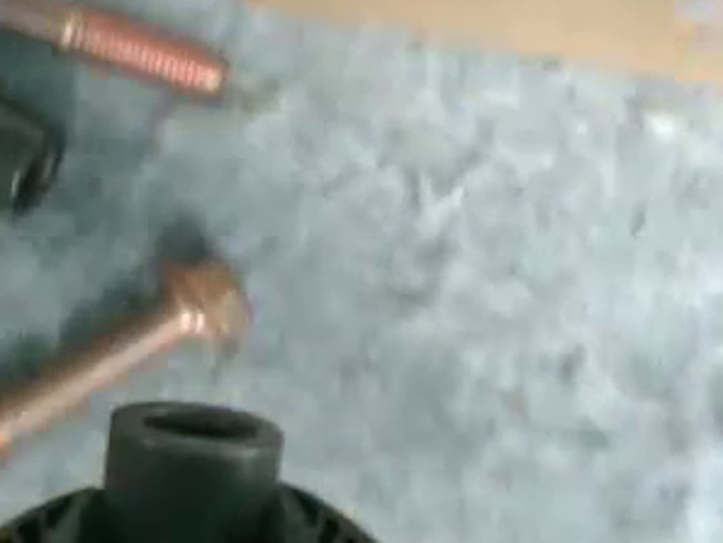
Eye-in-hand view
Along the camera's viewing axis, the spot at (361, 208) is 0.205 meters out.
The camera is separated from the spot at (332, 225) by 0.204 meters.
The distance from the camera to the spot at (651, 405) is 0.205 meters.
